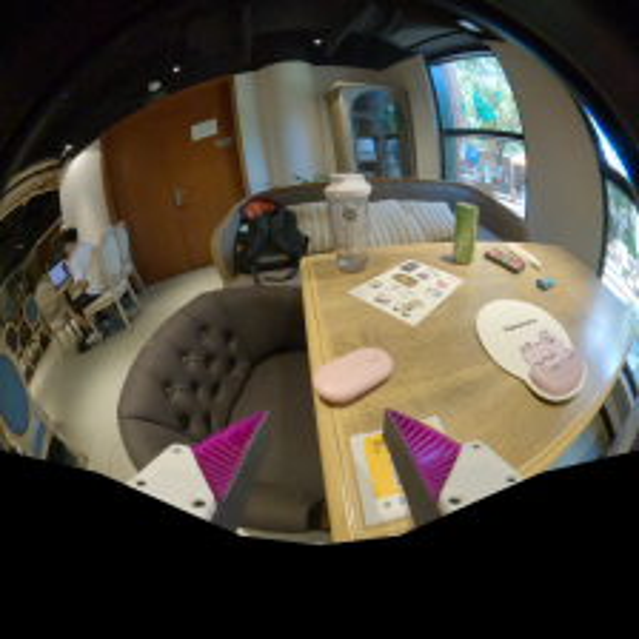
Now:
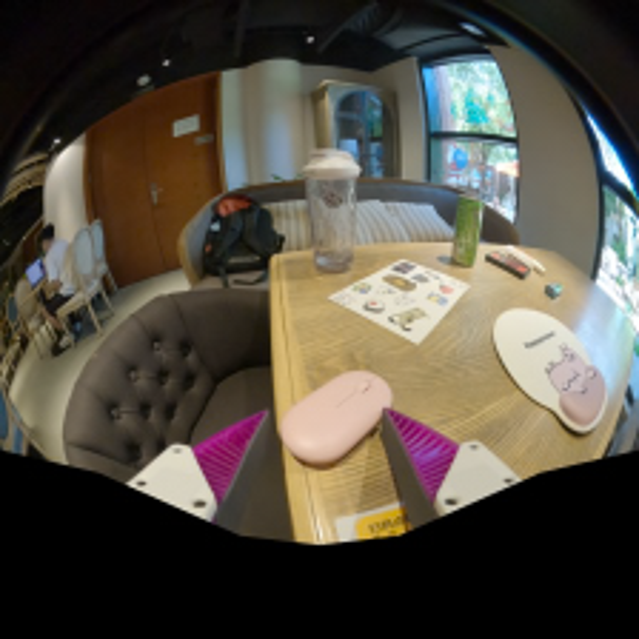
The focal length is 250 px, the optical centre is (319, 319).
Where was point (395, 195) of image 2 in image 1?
[410, 194]
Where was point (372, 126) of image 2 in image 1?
[387, 124]
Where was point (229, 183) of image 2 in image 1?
[252, 184]
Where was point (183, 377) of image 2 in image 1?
[226, 361]
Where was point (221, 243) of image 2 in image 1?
[251, 244]
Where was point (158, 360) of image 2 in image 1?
[205, 347]
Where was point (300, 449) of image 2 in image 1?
[327, 392]
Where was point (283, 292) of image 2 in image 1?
[313, 289]
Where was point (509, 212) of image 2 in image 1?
[521, 206]
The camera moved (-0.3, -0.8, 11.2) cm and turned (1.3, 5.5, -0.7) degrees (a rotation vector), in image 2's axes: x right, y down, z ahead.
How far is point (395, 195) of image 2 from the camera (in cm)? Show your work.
In image 1: (410, 194)
Lens distortion: too large to triangulate
Depth by eye ≈ 137.5 cm
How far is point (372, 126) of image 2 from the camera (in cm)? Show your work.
In image 1: (387, 124)
Lens distortion: too large to triangulate
Depth by eye ≈ 207.1 cm
